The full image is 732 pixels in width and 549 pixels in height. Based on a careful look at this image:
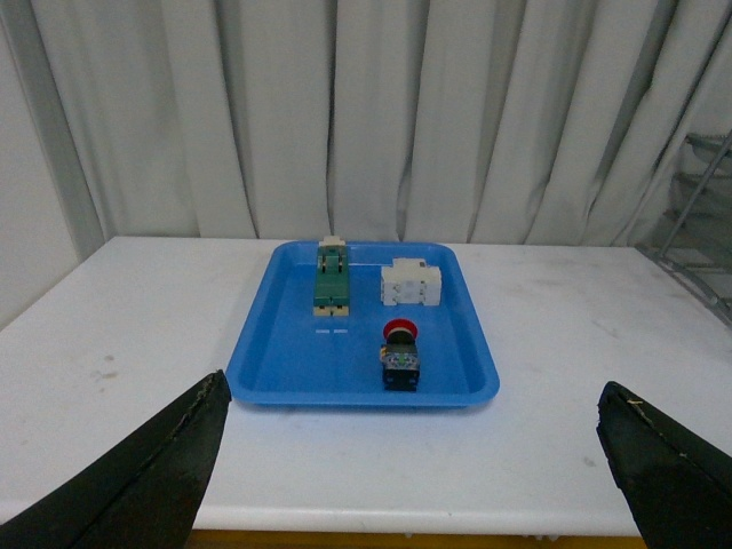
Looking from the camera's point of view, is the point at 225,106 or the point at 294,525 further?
the point at 225,106

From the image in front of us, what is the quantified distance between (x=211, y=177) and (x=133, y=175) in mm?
121

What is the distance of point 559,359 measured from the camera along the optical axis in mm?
510

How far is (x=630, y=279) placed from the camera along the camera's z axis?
665mm

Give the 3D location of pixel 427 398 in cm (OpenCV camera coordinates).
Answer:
(5.6, 10.7, 41.5)

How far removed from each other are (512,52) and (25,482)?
68.8cm

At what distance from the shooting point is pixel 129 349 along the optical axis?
1.675 ft

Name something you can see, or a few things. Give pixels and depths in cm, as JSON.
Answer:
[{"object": "button", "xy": [402, 358], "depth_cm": 45.4}]

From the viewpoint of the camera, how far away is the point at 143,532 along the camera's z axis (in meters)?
0.070

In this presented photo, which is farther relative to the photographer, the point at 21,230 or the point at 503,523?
the point at 21,230

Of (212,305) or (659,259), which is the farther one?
(659,259)

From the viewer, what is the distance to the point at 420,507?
0.354m

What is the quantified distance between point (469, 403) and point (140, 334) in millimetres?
381

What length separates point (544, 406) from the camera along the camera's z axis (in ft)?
1.468

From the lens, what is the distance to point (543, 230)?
28.74 inches

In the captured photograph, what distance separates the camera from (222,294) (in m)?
0.609

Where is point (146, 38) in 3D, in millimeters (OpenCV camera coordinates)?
(-281, -312, 581)
